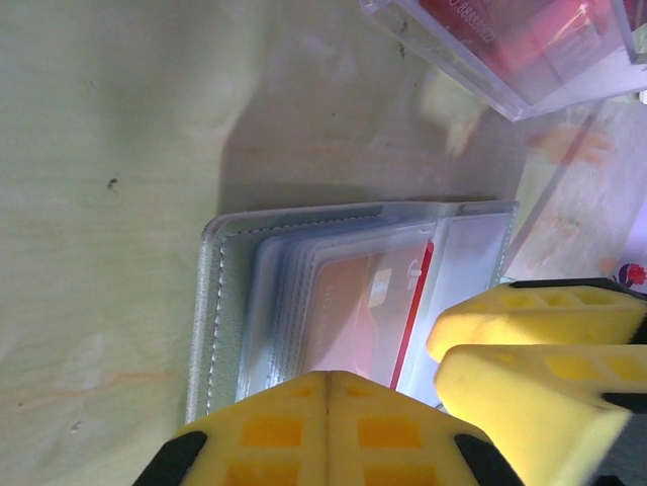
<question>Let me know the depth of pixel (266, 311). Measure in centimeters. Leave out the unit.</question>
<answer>8.4</answer>
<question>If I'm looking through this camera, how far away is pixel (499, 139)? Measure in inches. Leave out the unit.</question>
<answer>6.4</answer>
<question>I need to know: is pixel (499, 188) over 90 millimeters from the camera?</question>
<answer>Yes.</answer>
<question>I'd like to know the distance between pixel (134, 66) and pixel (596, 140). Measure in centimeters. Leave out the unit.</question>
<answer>30.1</answer>
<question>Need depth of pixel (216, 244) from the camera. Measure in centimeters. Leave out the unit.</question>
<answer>7.4</answer>
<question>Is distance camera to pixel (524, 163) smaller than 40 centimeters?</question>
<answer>Yes.</answer>
